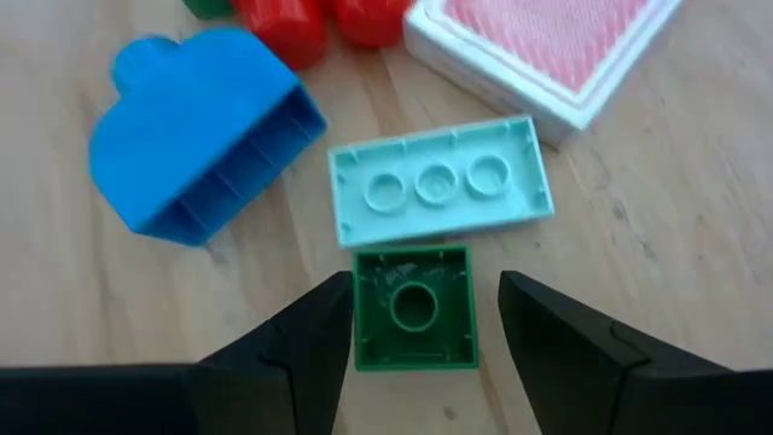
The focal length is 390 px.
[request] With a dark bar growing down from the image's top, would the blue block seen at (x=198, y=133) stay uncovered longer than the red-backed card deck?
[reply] yes
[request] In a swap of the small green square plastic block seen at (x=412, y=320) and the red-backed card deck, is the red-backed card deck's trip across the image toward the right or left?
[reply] left
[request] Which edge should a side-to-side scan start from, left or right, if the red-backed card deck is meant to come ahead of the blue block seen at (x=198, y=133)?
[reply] right
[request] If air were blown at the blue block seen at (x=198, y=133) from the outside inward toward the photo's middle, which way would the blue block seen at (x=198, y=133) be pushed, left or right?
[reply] right
